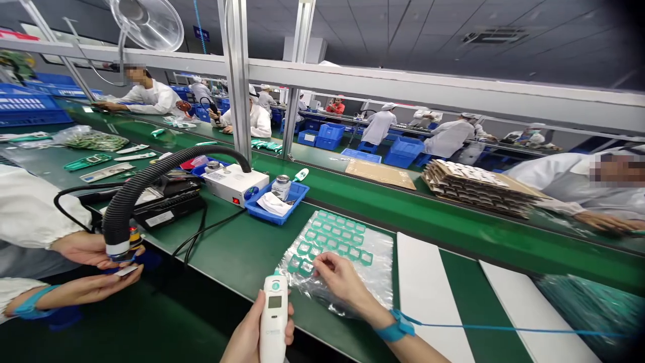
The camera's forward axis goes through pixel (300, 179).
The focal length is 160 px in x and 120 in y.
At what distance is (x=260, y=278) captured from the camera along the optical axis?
1.104 feet

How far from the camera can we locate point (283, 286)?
29.0cm

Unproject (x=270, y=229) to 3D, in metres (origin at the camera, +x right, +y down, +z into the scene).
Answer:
(-0.087, 0.191, 0.452)

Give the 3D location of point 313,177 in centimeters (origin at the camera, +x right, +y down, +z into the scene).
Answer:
(5.9, -0.9, 74.3)

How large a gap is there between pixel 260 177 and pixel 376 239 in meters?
0.425

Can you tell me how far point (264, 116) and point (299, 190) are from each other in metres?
1.057

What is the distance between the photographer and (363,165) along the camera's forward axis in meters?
0.983

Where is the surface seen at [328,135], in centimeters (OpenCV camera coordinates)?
(55.0, -115.0, 313.0)

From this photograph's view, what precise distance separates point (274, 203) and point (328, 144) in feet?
10.109

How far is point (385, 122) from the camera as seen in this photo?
3.070 meters

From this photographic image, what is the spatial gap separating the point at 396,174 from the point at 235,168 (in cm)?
90.1

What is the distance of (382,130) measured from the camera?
312.6cm

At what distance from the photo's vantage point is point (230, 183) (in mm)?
476

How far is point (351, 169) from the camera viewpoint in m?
0.879

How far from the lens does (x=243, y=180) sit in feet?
1.613

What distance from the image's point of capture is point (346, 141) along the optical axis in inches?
162.54

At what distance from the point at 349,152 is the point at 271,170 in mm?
1132
